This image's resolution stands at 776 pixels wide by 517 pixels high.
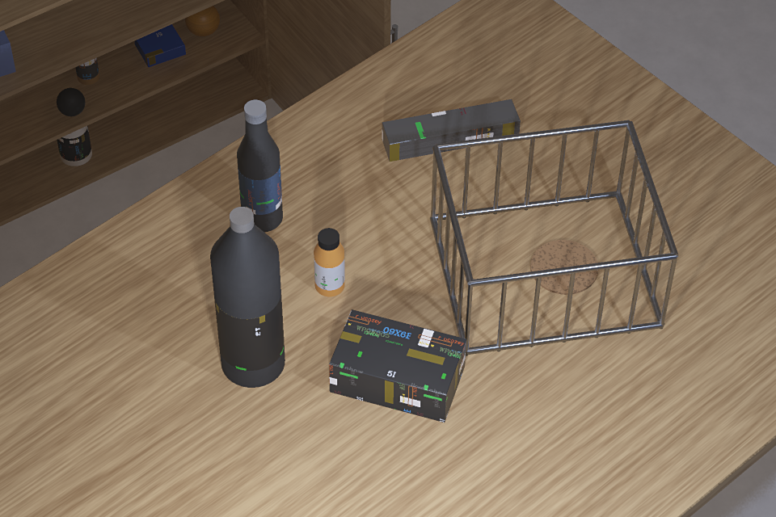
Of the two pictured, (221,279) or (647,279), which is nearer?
(221,279)

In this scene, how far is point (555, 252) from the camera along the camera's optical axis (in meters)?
2.746

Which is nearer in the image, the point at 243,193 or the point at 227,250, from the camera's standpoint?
the point at 227,250

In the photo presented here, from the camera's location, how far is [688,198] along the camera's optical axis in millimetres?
2818

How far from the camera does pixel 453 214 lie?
8.466 feet

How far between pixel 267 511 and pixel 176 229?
0.496 m

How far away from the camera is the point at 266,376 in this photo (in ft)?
8.485

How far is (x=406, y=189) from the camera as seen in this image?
2.824m

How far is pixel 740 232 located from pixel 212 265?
0.812 meters

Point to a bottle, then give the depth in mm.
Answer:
(248, 302), 2451 mm

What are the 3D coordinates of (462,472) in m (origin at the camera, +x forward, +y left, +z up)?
(2.516, -0.098, -0.282)

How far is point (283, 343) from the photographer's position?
8.472ft

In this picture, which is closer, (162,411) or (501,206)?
(162,411)

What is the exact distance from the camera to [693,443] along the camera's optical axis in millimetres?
2548

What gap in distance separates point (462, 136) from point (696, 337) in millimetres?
473

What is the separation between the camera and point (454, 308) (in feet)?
8.769

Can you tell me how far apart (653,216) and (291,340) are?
527mm

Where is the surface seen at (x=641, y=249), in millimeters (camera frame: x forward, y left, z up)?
(2756, -365, 13)
